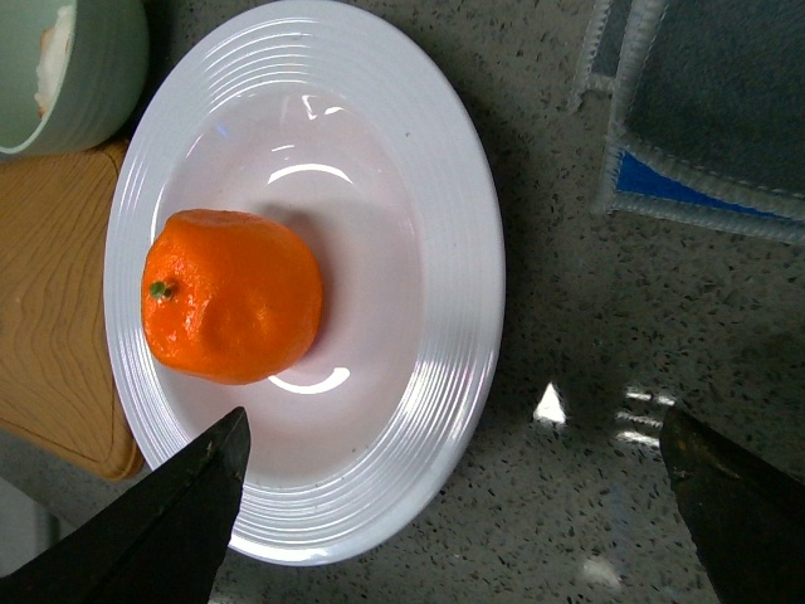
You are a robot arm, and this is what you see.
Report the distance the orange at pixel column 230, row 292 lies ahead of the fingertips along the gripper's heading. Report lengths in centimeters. 7.8 cm forward.
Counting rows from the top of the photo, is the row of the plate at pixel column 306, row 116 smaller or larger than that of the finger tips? The row number is smaller for the plate at pixel column 306, row 116.
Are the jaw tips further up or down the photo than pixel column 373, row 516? The jaw tips are further up in the photo.
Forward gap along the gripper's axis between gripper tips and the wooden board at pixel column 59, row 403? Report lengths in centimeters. About 17.6 cm.
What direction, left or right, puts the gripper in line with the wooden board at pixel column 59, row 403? Easy: left.
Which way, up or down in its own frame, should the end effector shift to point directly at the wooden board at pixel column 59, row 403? Move down.
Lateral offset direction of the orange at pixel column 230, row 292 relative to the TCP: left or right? I'd say left.
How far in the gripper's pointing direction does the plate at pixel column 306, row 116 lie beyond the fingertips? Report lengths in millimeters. The plate at pixel column 306, row 116 is 136 mm ahead.
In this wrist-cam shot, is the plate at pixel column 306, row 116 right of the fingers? no
